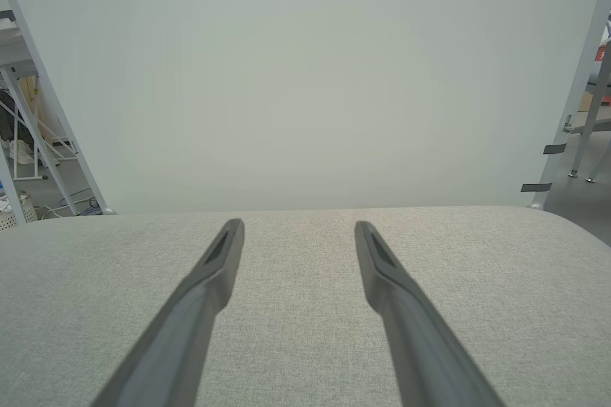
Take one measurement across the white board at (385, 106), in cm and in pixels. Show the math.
Actual size ≈ 116.9 cm
Edges: (61, 106), (563, 106)
Size in the image = 563 − 61 = 502 px
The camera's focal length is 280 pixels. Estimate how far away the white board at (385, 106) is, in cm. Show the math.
Depth = focal length × actual size / size in the image = 280 × 116.9 / 502 = 65.2 cm
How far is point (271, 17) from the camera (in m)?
0.538
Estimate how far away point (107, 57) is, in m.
0.625
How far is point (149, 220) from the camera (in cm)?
50.5
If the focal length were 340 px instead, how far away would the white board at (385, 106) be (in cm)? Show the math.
Depth = focal length × actual size / size in the image = 340 × 116.9 / 502 = 79.2 cm
